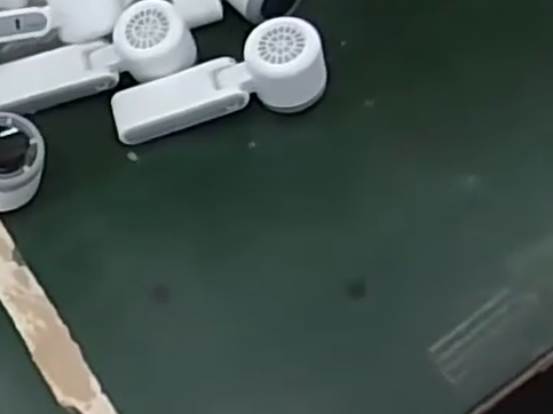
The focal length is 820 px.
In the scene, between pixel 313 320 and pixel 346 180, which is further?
pixel 346 180

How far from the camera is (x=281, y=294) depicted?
56.7 centimetres

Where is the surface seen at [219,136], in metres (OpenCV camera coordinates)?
(-0.047, -0.056, 0.640)

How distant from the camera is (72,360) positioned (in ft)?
1.741

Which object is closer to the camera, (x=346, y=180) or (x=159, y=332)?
(x=159, y=332)

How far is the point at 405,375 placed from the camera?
53.9 centimetres

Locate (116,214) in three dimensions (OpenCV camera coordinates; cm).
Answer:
(-11.8, 0.5, 58.8)

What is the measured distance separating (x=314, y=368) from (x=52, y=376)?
0.551ft

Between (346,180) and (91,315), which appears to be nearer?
(91,315)

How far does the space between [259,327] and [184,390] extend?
6.5cm

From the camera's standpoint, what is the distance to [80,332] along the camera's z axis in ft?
1.779

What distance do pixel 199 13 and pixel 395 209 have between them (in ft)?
0.765

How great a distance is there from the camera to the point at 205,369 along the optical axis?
534 millimetres

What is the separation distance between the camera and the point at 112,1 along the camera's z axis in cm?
63.1

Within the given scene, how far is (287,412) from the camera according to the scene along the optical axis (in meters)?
0.522

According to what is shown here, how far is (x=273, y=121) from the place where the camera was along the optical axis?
64.6cm

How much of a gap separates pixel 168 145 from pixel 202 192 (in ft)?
0.164

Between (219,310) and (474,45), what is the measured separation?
1.160 feet

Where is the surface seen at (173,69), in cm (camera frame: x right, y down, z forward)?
(-8.2, -10.8, 62.7)

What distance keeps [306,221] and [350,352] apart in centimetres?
10.2

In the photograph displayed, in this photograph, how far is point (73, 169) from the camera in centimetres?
60.0
